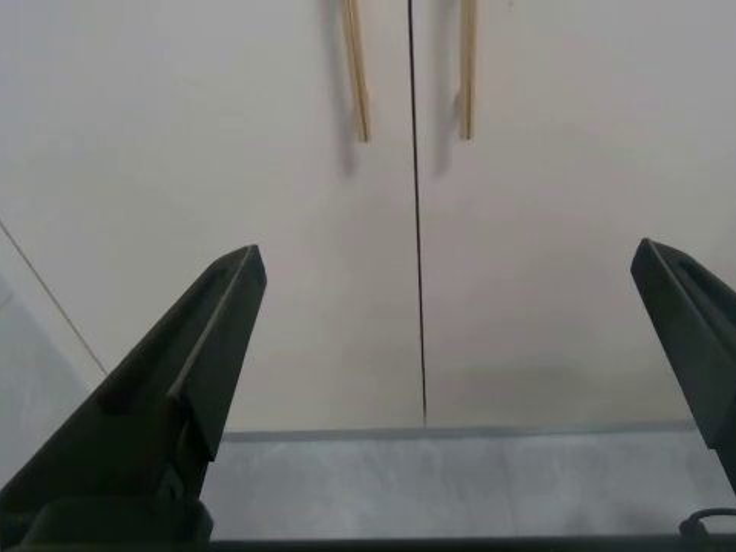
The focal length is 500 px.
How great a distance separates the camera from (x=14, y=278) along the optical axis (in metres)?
0.552

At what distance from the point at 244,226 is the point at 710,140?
43.6 cm

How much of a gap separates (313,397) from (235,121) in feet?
1.294

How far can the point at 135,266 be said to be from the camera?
53.7 centimetres

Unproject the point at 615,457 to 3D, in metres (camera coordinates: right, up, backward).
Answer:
(0.411, -0.301, -0.786)

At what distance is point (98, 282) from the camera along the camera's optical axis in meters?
0.553

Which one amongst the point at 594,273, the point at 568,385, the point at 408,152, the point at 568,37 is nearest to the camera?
the point at 568,37

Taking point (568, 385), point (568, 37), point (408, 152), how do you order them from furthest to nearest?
point (568, 385) > point (408, 152) > point (568, 37)

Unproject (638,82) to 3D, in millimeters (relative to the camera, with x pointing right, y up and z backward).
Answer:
(220, 158, -386)

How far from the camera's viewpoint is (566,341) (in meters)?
0.598

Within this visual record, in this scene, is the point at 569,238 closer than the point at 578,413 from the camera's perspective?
Yes

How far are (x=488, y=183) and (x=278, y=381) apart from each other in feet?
1.251

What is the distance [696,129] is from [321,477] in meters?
0.716

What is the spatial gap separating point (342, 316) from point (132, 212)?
23.7 cm

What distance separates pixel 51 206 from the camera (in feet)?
1.606

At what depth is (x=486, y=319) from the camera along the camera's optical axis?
0.577 meters

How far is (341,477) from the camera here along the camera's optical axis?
82.0 centimetres

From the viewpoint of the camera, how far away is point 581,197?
0.460 metres

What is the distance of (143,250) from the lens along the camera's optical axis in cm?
52.3

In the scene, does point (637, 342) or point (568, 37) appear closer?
point (568, 37)

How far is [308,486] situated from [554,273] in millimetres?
538

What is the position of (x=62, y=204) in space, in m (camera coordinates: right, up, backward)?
(-0.283, 0.066, -0.489)
